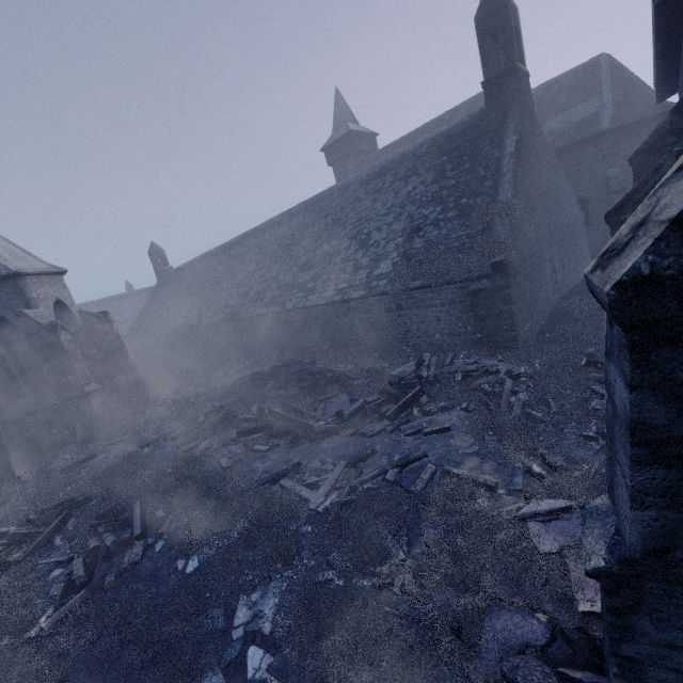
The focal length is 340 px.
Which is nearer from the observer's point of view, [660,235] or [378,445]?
[660,235]

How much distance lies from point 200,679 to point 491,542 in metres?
4.20

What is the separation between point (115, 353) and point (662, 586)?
20243 mm

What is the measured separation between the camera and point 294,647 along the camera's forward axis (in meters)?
4.07

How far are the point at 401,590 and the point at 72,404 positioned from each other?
1578 centimetres

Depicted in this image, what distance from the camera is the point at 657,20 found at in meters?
6.23

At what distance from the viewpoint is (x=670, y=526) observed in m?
1.99

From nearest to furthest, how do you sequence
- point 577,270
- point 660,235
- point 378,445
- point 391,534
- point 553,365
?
point 660,235, point 391,534, point 378,445, point 553,365, point 577,270

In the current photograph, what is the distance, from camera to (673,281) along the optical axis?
162 cm

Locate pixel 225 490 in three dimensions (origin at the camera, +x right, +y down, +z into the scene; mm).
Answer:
(-2805, 3607, 8273)

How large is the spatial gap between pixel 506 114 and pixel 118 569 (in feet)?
61.6

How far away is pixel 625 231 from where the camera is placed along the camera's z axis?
2.03 m

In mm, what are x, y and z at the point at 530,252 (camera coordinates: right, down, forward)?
(7046, -3315, 12703)

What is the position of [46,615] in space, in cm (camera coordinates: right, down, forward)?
(-520, 482, 602)

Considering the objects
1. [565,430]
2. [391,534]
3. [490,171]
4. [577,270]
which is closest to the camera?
[391,534]

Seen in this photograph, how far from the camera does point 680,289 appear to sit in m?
1.62

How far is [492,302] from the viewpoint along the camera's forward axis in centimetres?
1094

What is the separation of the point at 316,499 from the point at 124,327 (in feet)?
173

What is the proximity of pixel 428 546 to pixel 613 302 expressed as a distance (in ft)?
16.0

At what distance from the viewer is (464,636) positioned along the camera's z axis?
3.90 metres

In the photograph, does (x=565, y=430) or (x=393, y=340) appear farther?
(x=393, y=340)

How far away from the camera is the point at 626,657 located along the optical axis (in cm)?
238

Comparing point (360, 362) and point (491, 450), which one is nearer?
point (491, 450)
